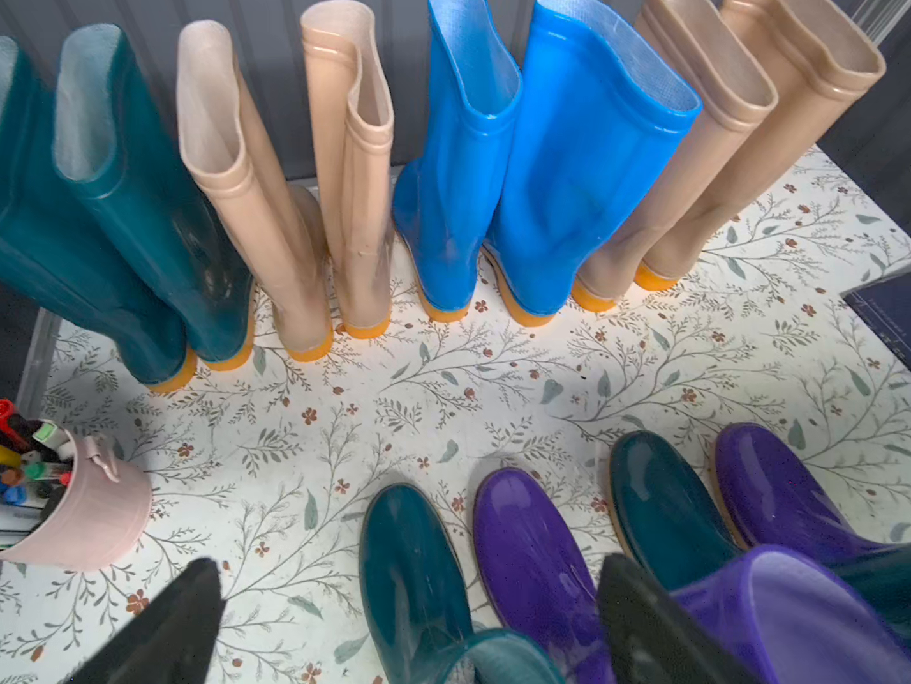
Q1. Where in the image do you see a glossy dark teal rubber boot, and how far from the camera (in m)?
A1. <404, 601>, 0.322m

